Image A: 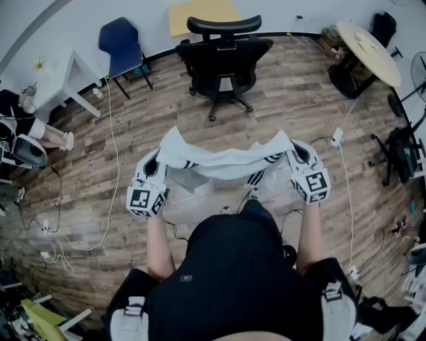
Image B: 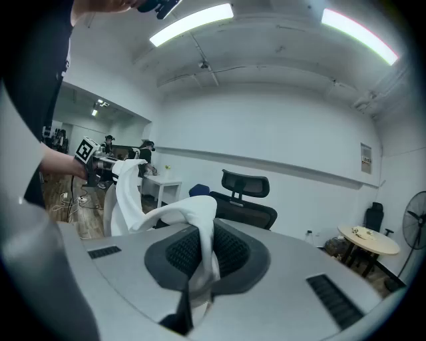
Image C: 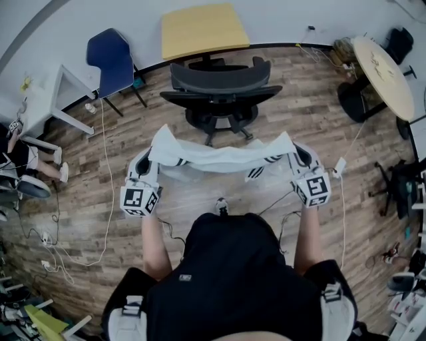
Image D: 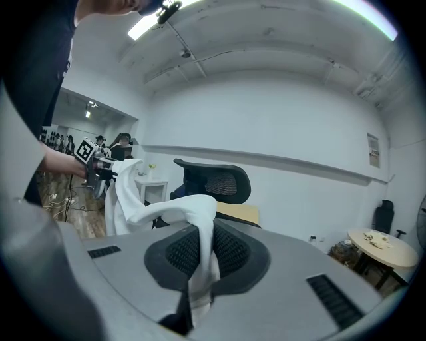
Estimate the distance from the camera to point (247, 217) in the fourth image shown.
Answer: 108 centimeters
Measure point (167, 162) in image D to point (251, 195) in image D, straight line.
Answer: 179 centimeters
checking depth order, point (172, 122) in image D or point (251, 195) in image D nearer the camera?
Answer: point (251, 195) in image D
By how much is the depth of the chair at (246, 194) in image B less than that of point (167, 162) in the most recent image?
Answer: 143 centimeters
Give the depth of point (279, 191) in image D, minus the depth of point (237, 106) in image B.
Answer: -52 centimeters
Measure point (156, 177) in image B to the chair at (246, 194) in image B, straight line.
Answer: 211 centimeters
